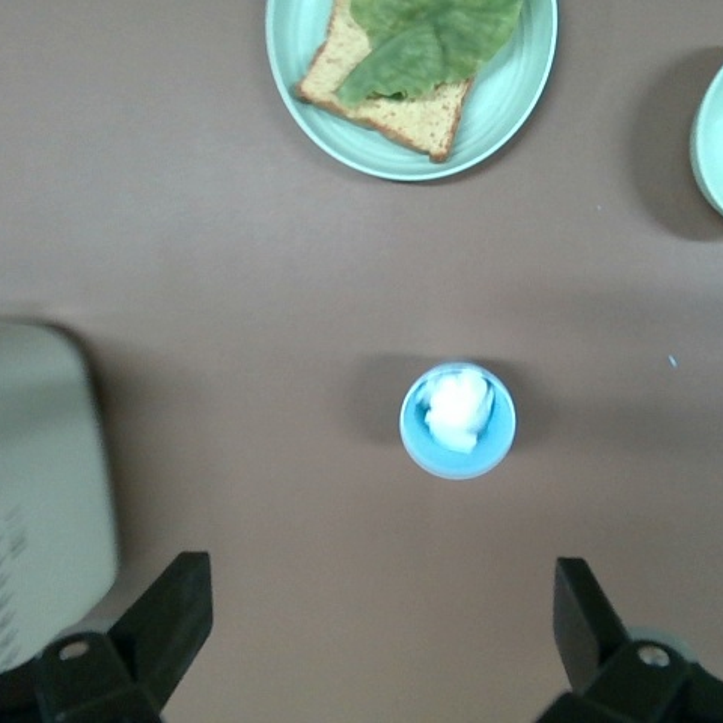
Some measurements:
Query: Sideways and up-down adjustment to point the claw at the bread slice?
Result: Move 12 millimetres to the right and 212 millimetres up.
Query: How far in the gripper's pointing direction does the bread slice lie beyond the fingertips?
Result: Still 266 millimetres.
